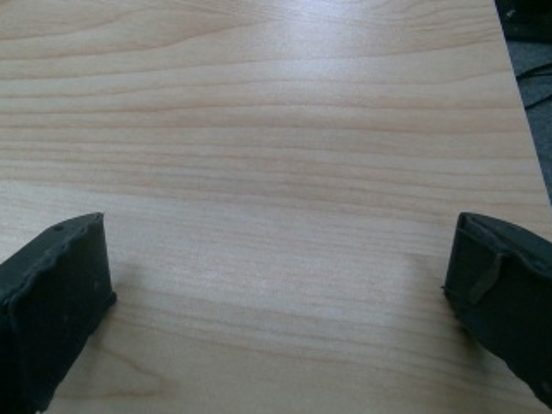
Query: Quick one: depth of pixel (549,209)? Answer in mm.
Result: Approximately 117 mm.
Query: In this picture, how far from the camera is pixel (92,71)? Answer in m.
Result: That's 0.131 m.
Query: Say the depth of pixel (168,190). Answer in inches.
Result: Estimated at 4.4 in.
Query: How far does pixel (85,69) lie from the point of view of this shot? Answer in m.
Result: The camera is 0.131 m from pixel (85,69).
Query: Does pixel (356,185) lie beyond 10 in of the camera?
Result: No.
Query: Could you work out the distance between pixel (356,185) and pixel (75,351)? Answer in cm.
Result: About 8.6 cm apart.
